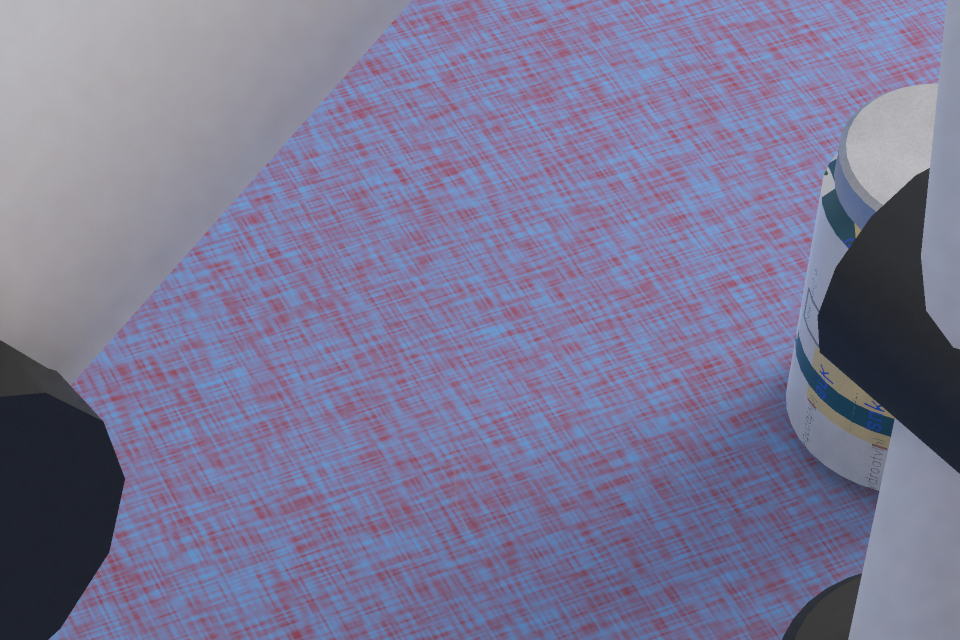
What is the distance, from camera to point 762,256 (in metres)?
1.09

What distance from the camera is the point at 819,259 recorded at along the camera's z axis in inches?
38.10

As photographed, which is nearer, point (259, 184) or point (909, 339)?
point (909, 339)

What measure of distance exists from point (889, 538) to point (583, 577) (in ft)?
0.50

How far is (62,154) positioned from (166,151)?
17 millimetres

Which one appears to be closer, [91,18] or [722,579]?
[91,18]

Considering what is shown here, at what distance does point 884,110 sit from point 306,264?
0.22 metres

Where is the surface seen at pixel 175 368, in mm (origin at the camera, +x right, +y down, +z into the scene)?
(-102, 16, 1033)

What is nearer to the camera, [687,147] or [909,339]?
[909,339]

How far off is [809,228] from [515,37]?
0.473 ft

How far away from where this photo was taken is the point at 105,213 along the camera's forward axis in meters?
0.48

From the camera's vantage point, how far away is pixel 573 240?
1087 mm

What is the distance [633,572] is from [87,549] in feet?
1.60

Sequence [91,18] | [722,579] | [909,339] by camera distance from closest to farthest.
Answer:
[91,18]
[909,339]
[722,579]

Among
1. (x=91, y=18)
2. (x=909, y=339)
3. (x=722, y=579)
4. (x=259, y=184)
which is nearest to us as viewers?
(x=91, y=18)

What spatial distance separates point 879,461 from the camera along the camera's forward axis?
99.3 cm

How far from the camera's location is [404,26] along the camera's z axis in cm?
116.5

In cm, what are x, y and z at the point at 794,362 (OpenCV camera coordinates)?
(10.3, 1.4, 101.0)

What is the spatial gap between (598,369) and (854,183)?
0.14m

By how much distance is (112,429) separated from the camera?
1.01m

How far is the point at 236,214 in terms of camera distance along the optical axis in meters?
1.09

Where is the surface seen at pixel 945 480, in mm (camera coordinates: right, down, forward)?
(123, 43, 816)

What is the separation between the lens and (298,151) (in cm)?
111.3
